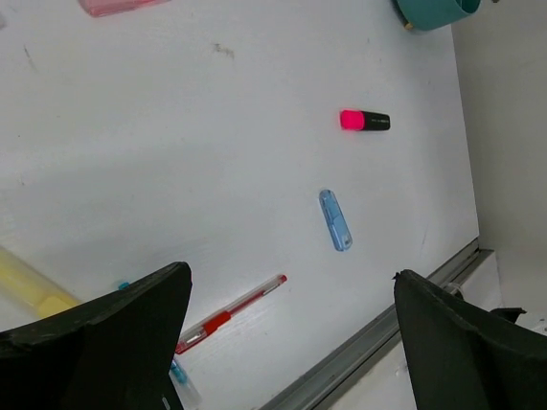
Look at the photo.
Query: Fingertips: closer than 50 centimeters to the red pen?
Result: Yes.
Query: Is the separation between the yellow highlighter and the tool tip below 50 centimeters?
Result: Yes.
